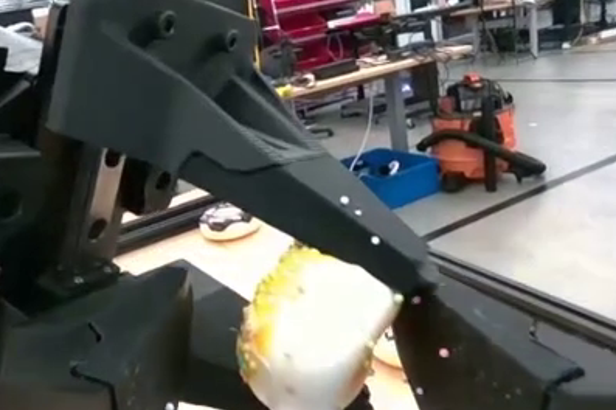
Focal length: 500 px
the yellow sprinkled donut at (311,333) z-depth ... 0.088m
